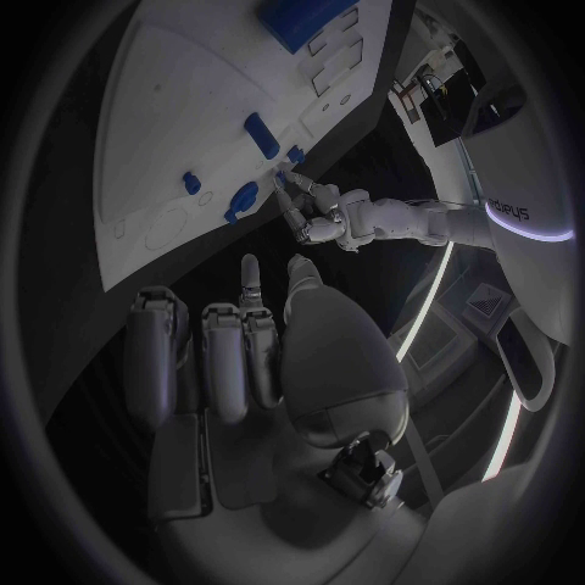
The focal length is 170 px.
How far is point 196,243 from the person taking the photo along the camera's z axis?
286 millimetres

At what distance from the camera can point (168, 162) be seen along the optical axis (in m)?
0.09

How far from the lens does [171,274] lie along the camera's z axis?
0.29 metres

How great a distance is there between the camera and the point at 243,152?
16.1 cm

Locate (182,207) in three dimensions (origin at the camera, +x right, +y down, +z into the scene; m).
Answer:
(-0.129, -0.081, 0.164)

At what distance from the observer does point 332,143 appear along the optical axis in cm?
38.5

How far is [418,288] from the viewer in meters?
2.38

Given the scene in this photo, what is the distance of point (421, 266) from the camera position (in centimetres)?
115.9

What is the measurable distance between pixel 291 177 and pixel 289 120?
0.12 meters

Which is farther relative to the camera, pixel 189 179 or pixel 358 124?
pixel 358 124

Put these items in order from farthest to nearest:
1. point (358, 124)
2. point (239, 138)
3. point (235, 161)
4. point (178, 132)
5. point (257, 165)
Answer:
1. point (358, 124)
2. point (257, 165)
3. point (235, 161)
4. point (239, 138)
5. point (178, 132)

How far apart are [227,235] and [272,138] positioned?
324mm

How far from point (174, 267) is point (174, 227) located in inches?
4.92

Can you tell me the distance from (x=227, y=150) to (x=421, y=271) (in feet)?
5.27

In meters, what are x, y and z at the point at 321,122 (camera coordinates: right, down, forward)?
(0.056, -0.236, 0.224)

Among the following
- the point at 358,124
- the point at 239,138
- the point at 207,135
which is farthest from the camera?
the point at 358,124

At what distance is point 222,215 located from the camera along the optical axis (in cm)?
27.9

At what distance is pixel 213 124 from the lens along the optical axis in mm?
93

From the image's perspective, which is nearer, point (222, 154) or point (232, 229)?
point (222, 154)

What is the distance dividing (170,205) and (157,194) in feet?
0.15

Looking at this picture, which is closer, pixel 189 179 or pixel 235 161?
pixel 189 179

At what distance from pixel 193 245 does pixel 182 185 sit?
18.2 centimetres

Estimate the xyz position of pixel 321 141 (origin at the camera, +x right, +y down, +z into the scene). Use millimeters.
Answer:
(77, -288, 327)
